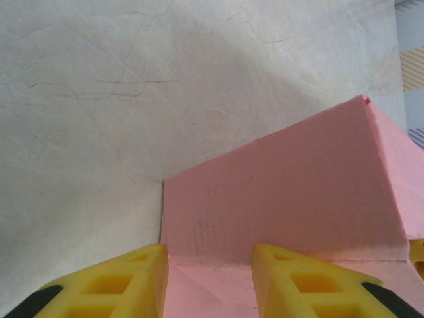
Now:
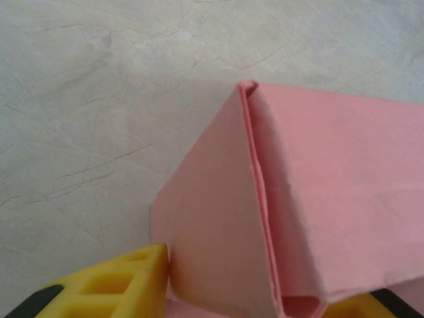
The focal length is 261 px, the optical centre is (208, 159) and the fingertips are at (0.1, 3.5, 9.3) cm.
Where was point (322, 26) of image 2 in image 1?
[325, 32]
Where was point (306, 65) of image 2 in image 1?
[305, 62]
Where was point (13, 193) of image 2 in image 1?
[45, 78]
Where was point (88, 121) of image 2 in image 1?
[129, 32]
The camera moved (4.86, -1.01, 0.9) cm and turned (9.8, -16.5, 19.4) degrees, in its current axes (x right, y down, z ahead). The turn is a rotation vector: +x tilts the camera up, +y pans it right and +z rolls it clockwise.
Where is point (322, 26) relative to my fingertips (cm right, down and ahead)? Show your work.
Same point in image 1: (325, 32)
Lens distortion: small
Without the rotation = (325, 32) rotated by (-9.8, 16.5, -19.4) degrees = (365, 22)
Shift in x = 365 - 322 = 43 px
Pixels from centre = 365 - 208 = 157 px
Depth = (focal length · move right - pixels from centre · move ahead) / shift = (261 · 4.86 - 157 · 0.9) / 43 = (1268.46 - 141.3) / 43 = 1127.16 / 43 = 26.2 cm
Right of the camera ≈ 11.7 cm
Down from the camera ≈ -13.5 cm
From the fingertips = (right, down, depth) - fingertips = (11.7, -13.5, 26.2) - (0.1, 3.5, 9.3) = (11.6, -17.0, 16.9) cm
Between the fingers? no
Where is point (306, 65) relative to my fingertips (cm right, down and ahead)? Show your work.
Same point in image 1: (305, 62)
Lens distortion: small
Without the rotation = (305, 62) rotated by (-9.8, 16.5, -19.4) degrees = (356, 58)
Shift in x = 356 - 306 = 50 px
Pixels from centre = 356 - 208 = 148 px
Depth = (focal length · move right - pixels from centre · move ahead) / shift = (261 · 4.86 - 148 · 0.9) / 50 = (1268.46 - 133.2) / 50 = 1135.26 / 50 = 22.7 cm
Right of the camera ≈ 8.7 cm
Down from the camera ≈ -8.3 cm
From the fingertips = (right, down, depth) - fingertips = (8.7, -8.3, 22.7) - (0.1, 3.5, 9.3) = (8.6, -11.8, 13.4) cm
Between the fingers? no
